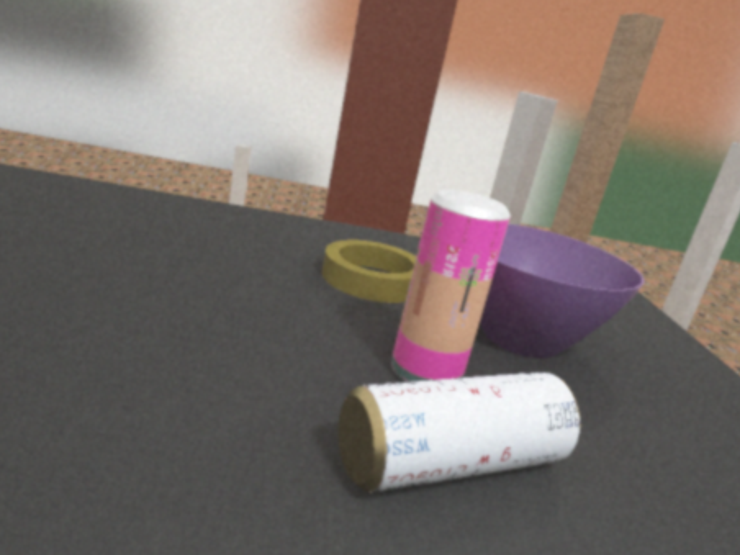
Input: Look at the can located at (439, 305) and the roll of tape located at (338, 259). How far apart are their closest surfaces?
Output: 10 centimetres
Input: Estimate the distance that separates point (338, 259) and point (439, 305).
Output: 19 centimetres
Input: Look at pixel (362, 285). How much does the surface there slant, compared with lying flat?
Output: 90 degrees
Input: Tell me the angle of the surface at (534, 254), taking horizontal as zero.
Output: 67 degrees
